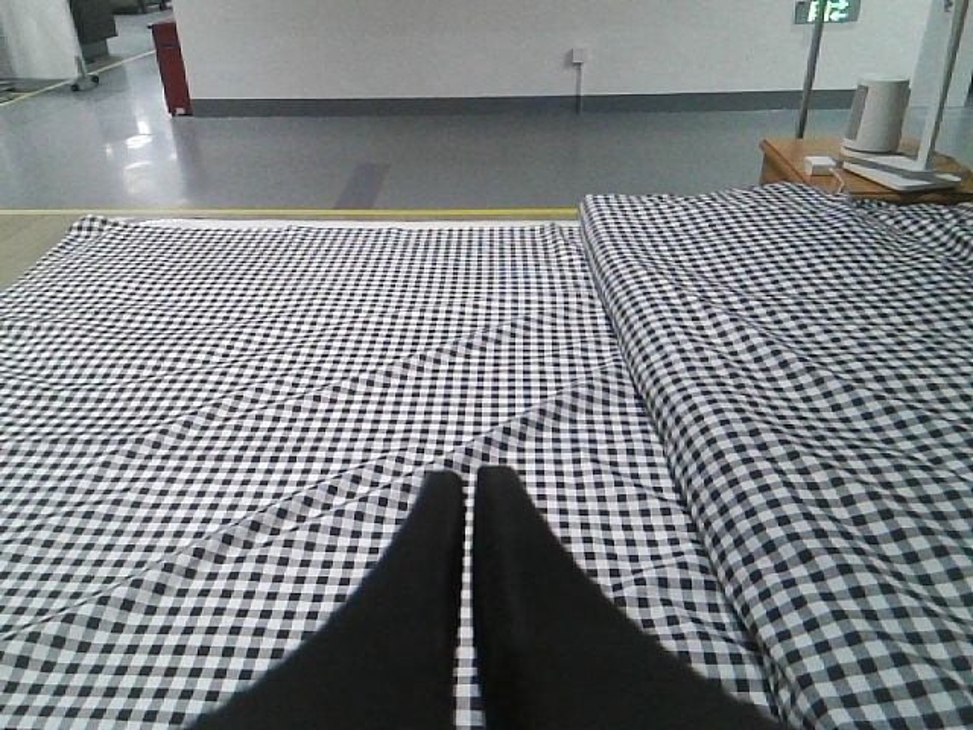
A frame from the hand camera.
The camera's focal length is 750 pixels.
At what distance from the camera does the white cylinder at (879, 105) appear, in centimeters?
181.4 cm.

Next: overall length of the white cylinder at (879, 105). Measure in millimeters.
177 mm.

